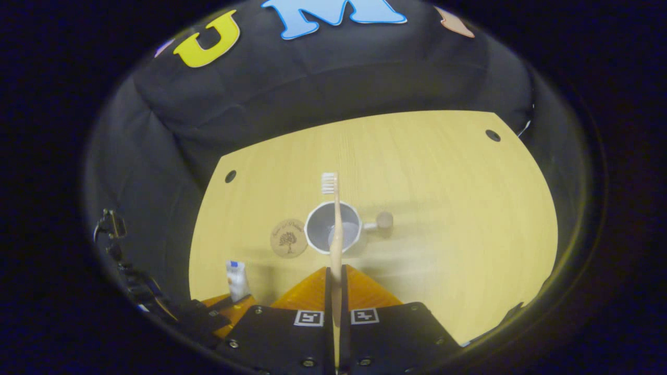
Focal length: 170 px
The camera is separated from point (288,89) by 0.41 m.
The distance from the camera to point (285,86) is 0.40 m.
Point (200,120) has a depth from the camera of 0.49 m.
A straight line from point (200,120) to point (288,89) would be 0.43 m long.
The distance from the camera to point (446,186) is 0.30 m.
